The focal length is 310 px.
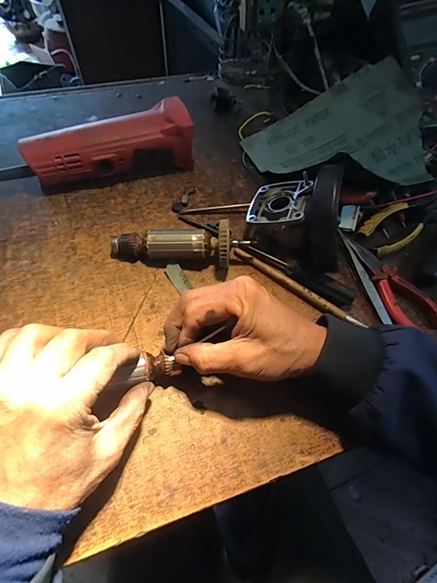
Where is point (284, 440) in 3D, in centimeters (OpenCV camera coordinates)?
(5.8, 13.2, 26.9)

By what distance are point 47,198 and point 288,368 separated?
0.353 meters

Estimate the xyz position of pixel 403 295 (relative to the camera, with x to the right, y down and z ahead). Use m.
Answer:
(0.211, 0.005, 0.358)

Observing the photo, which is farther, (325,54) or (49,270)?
(325,54)

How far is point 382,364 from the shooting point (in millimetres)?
232

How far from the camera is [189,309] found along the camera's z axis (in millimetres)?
249

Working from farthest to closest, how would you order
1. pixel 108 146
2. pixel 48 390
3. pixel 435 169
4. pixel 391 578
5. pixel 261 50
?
pixel 391 578, pixel 261 50, pixel 435 169, pixel 108 146, pixel 48 390

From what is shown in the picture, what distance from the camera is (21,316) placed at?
306mm

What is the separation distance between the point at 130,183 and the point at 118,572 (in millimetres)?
564

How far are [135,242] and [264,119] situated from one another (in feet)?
1.108

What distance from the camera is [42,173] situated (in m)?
0.364

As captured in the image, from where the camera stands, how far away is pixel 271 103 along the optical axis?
1.795 ft

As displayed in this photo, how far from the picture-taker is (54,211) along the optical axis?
381 millimetres

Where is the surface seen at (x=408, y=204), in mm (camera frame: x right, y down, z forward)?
(242, -110, 406)

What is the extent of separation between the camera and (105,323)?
1.021ft

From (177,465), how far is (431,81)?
0.618 m

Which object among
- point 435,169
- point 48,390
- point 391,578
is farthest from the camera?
point 391,578

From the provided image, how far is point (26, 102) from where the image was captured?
0.494 metres

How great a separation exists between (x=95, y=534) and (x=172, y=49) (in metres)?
1.217

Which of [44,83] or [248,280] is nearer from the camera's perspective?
[248,280]

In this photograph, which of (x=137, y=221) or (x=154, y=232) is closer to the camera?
(x=154, y=232)

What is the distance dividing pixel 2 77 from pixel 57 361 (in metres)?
2.225

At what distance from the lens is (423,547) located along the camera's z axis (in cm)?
89.7
